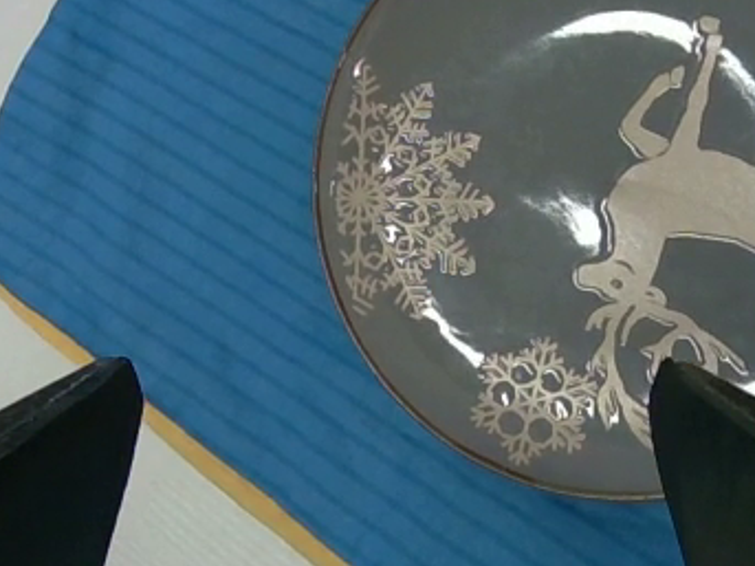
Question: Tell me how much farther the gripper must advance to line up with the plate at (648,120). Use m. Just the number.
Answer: 0.144

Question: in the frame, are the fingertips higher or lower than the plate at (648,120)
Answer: lower

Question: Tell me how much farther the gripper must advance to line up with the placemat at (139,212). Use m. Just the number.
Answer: 0.175

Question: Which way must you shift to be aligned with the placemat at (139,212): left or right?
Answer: left

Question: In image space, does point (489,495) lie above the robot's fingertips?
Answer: no

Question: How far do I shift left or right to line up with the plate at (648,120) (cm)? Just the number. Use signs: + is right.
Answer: 8.6

